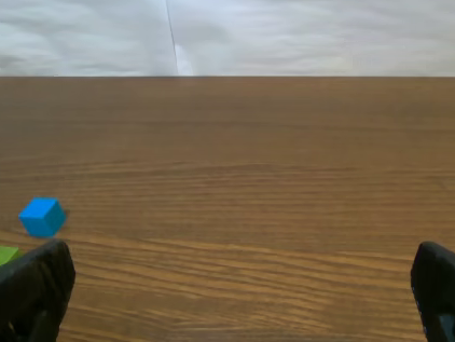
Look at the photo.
What's the spacing between the jaw tips and the blue cube? Report lengths in cm. Answer in JSON. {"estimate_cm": 30.0}
